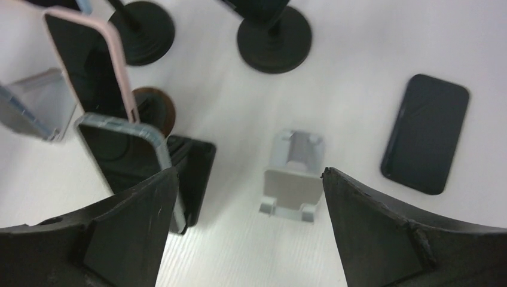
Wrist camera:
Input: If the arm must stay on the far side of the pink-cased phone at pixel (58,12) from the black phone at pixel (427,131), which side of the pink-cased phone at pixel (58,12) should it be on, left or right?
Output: left
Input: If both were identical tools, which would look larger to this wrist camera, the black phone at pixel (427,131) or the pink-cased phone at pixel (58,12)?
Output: the pink-cased phone
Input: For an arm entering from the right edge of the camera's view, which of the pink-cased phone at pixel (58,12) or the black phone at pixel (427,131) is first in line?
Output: the black phone
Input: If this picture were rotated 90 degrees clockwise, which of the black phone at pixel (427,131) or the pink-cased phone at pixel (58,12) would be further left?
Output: the black phone
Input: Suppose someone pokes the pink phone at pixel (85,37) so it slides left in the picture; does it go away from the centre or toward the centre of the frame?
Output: away from the centre
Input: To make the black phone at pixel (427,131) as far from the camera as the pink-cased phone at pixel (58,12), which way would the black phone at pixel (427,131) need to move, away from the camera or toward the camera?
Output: toward the camera
